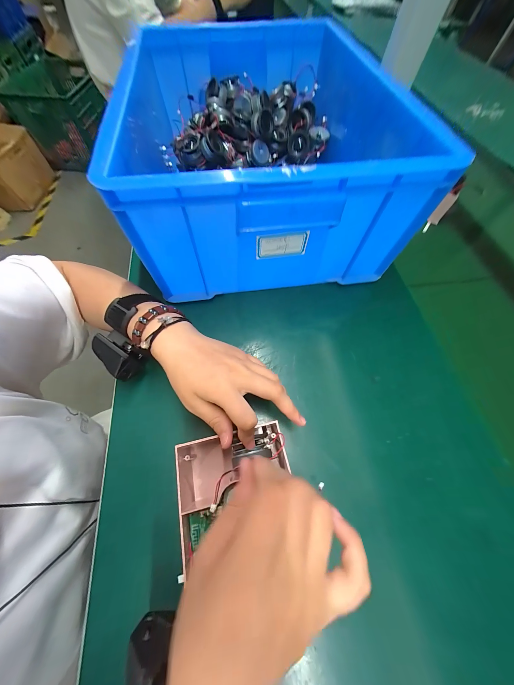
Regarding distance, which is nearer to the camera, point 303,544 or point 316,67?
point 303,544

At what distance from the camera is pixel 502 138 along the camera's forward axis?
0.648 meters

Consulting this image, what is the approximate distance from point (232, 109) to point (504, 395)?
27.56 inches

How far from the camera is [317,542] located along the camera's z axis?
114 mm

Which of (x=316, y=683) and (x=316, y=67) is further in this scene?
(x=316, y=67)

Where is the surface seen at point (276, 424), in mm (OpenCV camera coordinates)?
(19, 80, 214)

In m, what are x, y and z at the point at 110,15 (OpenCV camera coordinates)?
(-0.521, -1.162, 0.776)

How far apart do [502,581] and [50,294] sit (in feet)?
1.731

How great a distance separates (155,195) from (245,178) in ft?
0.271

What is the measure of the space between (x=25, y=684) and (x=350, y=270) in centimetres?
47.1

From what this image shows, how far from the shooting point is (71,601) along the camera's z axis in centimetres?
18.2

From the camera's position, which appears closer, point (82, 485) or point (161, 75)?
point (82, 485)

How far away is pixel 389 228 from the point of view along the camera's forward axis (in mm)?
266

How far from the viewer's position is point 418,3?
9.03 inches

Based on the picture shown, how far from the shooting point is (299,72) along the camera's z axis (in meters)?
0.406

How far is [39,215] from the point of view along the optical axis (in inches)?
61.89

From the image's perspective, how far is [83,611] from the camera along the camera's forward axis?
193 millimetres

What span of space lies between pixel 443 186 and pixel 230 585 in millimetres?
353

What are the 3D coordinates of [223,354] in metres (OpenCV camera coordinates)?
(-0.033, 0.012, 0.216)

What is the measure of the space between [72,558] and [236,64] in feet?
2.663

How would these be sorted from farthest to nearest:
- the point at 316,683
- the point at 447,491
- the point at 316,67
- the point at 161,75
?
the point at 161,75 → the point at 316,67 → the point at 447,491 → the point at 316,683

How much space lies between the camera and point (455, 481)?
0.238 meters

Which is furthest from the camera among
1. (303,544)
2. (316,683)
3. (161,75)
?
(161,75)
